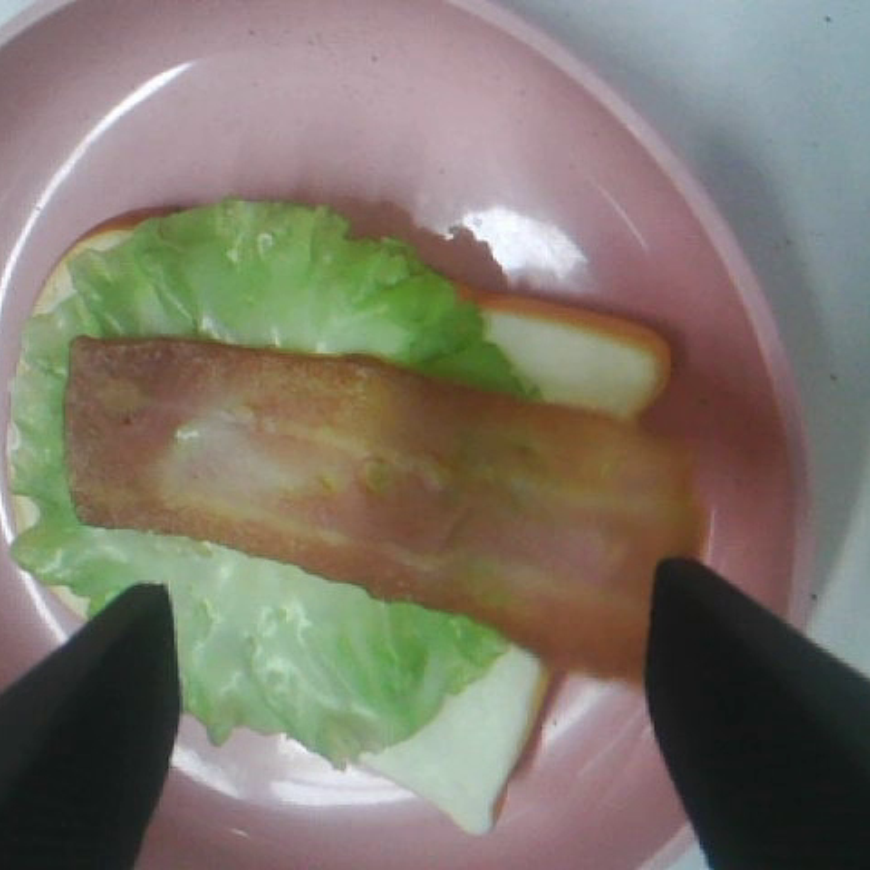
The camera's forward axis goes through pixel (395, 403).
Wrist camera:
### To reach the lettuce, what x, y, z offset in centimetres should be added to the fingertip position? Axes are the camera's: x right, y down, z forward.
[-2.2, 2.0, 6.3]

### vector from the fingertips to the bacon, camera axes (x right, y down, z forward), in centimetres?
[2.3, -1.1, 4.1]

